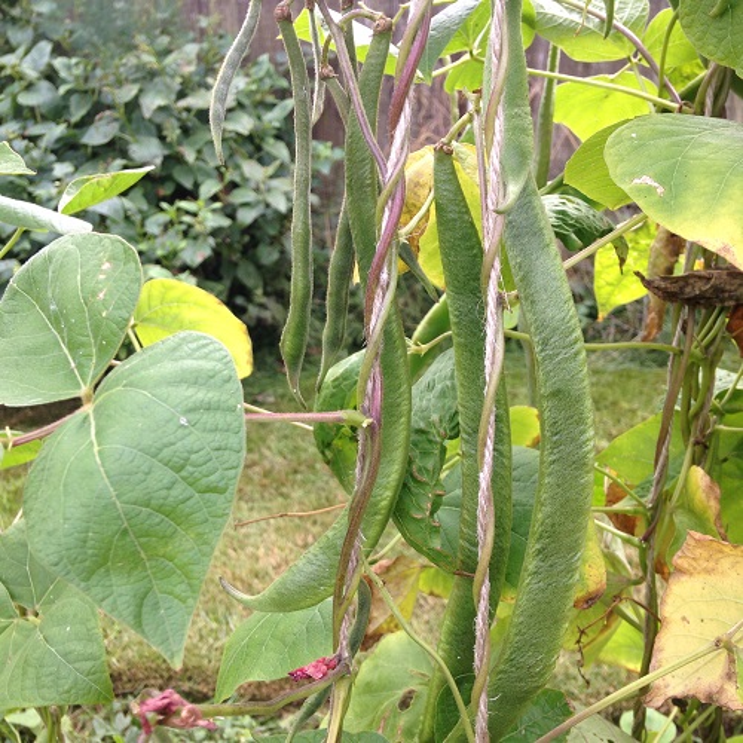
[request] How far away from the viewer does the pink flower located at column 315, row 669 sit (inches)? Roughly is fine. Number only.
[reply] 20
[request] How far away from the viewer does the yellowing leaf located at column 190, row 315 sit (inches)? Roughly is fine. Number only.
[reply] 27
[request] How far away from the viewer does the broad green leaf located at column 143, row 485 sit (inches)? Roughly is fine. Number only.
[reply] 18
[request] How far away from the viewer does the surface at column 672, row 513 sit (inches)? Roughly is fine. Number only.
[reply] 27
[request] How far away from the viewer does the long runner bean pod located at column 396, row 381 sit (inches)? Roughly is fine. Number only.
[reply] 20
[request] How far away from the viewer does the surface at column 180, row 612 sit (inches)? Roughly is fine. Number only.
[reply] 17
